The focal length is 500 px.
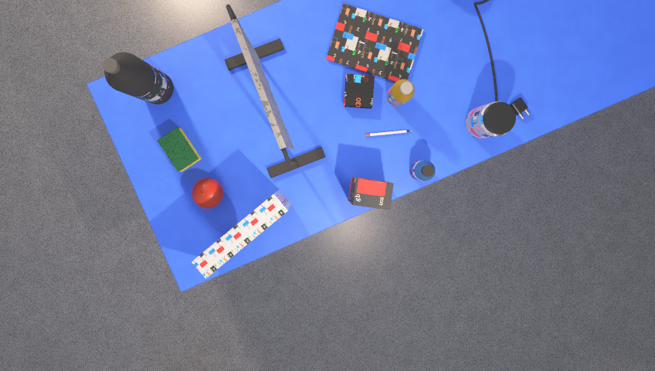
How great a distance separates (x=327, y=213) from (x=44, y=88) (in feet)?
4.65

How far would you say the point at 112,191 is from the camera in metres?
2.06

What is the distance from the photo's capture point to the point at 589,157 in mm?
2104

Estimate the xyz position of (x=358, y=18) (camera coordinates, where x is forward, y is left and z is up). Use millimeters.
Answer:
(1332, -84, 449)

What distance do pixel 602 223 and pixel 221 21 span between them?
1816 millimetres

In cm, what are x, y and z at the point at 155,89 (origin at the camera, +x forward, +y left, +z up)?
(120.4, 41.7, 23.3)

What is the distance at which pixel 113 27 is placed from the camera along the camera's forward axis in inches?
79.79

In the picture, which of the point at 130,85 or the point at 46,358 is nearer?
the point at 130,85

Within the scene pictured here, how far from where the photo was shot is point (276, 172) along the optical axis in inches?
52.83

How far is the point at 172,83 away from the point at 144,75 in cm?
23.1

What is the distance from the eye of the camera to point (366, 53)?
1337 millimetres

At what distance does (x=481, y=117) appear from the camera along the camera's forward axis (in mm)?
1230

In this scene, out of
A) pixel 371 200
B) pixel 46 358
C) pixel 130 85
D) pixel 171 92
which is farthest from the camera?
pixel 46 358

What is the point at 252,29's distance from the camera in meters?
1.33

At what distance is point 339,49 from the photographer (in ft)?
4.38

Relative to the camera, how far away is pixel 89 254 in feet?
6.77

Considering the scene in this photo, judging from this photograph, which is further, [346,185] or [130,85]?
[346,185]

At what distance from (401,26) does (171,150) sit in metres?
0.70

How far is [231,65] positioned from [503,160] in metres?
1.28

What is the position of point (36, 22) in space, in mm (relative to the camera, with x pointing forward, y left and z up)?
(2017, 1183, 661)

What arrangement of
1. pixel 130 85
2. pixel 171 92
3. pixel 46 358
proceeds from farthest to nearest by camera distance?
1. pixel 46 358
2. pixel 171 92
3. pixel 130 85

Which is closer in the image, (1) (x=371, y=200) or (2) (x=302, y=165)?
(1) (x=371, y=200)

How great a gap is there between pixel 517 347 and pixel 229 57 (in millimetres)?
1698
